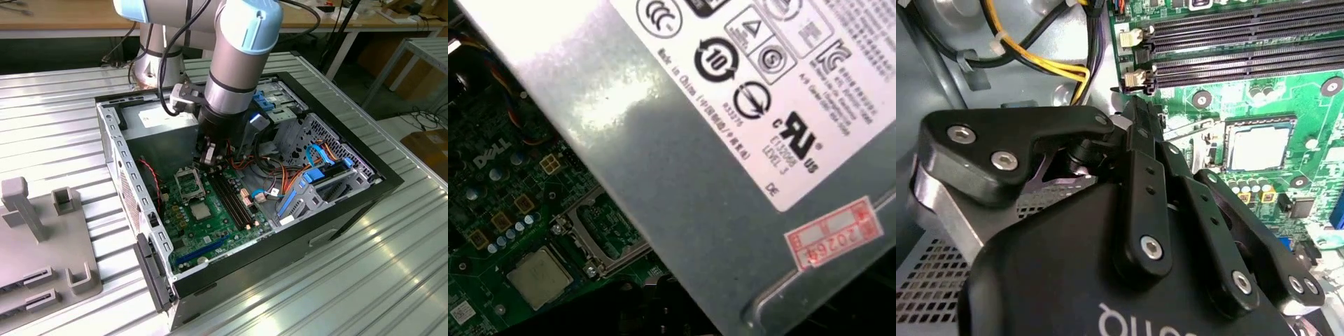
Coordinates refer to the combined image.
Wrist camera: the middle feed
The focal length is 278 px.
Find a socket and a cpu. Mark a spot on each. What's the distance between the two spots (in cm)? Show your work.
Socket: at (606, 234), depth ~ 18.5 cm
Cpu: at (539, 279), depth ~ 17.8 cm
Offset across the image ~ 5.0 cm
Depth offset = 18.5 - 17.8 = 0.7 cm
Total distance = sqrt(offset across the image**2 + depth offset**2) = sqrt(5.0**2 + 0.7**2) = 5.0 cm
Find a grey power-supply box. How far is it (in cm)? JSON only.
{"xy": [728, 140], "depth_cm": 4.3}
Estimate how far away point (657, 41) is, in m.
0.04
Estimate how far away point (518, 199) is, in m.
0.17
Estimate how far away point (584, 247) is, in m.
0.18
